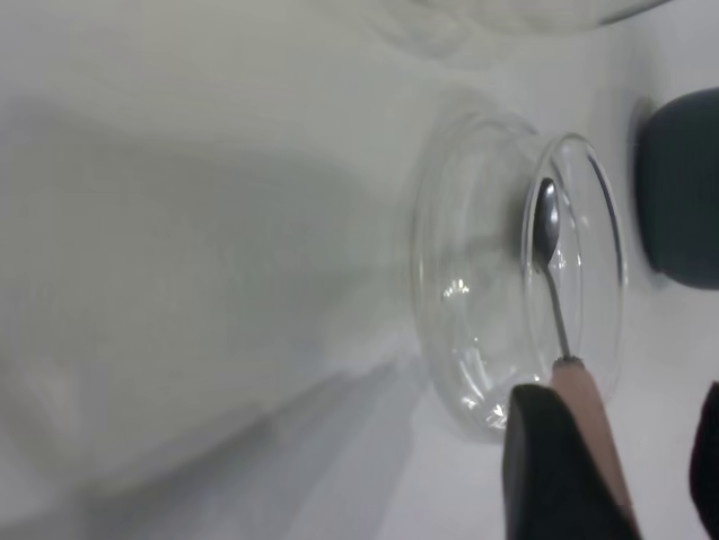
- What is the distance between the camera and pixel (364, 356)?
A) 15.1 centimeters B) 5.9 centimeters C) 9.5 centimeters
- A
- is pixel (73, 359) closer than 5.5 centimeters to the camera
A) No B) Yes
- A
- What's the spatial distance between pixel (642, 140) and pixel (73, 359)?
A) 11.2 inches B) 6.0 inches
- A
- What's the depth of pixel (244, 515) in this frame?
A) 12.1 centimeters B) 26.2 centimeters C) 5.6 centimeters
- A
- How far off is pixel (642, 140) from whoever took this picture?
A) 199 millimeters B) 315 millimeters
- B
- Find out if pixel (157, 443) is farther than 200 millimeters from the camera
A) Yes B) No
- B
